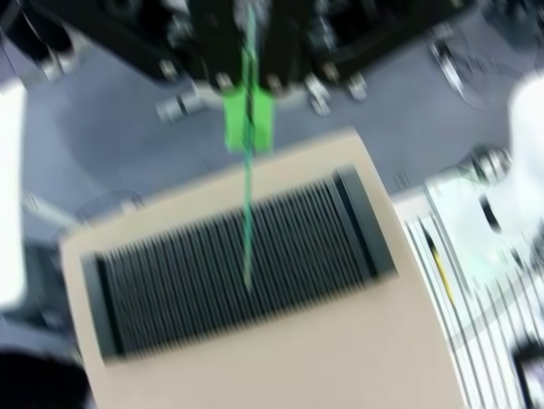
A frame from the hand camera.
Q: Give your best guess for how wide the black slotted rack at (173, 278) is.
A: The span of the black slotted rack at (173, 278) from edge to edge is 17.7 cm.
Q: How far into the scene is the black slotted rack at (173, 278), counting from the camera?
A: The range from the camera to the black slotted rack at (173, 278) is 58.4 cm.
